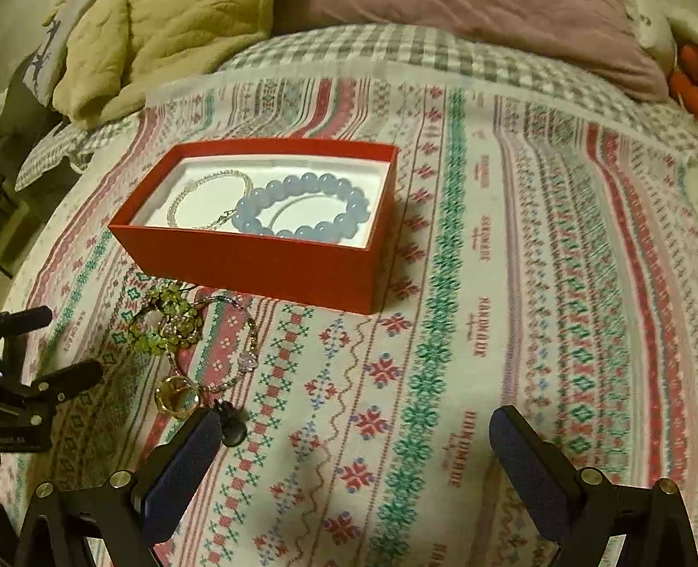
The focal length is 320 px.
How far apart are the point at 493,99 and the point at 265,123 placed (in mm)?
250

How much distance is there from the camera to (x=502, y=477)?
124 millimetres

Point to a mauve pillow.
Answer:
[460,18]

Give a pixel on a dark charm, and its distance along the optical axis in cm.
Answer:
(233,428), 15.2 cm

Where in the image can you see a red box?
(261, 263)

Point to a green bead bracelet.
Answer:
[167, 326]

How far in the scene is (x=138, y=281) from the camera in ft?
0.692

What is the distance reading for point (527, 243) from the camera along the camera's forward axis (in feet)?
0.651

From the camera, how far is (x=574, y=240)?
0.645ft

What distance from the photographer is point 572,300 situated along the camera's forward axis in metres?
0.171

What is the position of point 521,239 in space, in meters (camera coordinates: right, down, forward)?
(0.120, -0.033, 0.201)

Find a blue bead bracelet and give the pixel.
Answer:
(303, 206)

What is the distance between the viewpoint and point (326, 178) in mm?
191

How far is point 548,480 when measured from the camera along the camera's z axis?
5.9 cm

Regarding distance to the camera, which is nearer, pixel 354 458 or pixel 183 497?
pixel 183 497

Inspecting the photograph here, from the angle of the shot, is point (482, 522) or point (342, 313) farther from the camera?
point (342, 313)

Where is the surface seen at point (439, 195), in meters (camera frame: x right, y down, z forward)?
(0.068, -0.068, 0.232)

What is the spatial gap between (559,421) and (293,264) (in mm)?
163

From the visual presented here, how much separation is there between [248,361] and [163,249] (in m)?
0.089

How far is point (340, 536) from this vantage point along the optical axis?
0.385ft

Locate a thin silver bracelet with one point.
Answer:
[209, 201]

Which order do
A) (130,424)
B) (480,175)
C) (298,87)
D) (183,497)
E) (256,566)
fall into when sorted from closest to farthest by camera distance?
(183,497), (256,566), (130,424), (480,175), (298,87)

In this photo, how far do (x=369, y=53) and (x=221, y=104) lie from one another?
19.7 cm
